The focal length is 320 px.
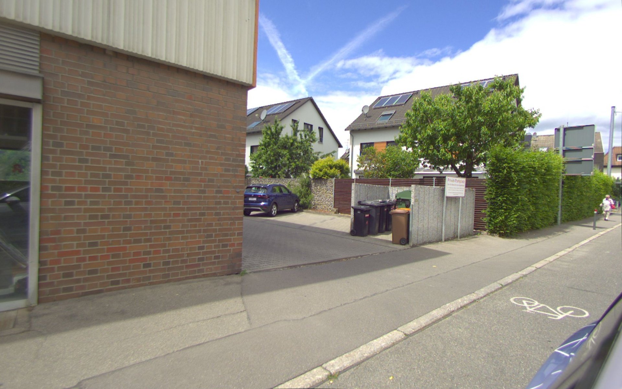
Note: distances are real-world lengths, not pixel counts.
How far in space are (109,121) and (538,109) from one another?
14.8 metres

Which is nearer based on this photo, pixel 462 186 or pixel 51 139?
pixel 51 139

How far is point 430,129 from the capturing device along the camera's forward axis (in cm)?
1257

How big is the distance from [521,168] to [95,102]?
1210cm

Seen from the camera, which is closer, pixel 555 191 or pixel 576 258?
pixel 576 258

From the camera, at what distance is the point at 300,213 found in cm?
1730

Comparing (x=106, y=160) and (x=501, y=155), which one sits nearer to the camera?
(x=106, y=160)

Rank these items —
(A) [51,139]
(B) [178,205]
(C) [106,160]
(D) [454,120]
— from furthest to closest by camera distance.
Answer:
(D) [454,120], (B) [178,205], (C) [106,160], (A) [51,139]

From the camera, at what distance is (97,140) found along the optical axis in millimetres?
4008

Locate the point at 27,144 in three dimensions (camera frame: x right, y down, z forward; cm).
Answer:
(-306, -49, 353)

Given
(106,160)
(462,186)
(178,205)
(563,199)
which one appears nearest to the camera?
(106,160)

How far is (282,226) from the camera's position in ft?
38.5

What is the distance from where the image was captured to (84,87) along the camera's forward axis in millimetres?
3890

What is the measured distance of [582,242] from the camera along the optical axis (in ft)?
33.7

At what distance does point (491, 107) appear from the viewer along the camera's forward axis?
36.8 feet

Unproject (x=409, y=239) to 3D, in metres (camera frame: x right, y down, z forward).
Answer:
(2.87, 1.29, 8.96)

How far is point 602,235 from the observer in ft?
40.9

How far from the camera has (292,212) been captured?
17.7 m

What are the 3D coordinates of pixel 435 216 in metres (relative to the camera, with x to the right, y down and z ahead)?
(3.78, 0.74, 9.47)

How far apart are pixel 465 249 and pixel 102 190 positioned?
8096mm

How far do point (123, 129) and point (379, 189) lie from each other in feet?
32.5

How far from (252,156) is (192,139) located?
21.4 meters

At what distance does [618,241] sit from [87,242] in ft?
49.2
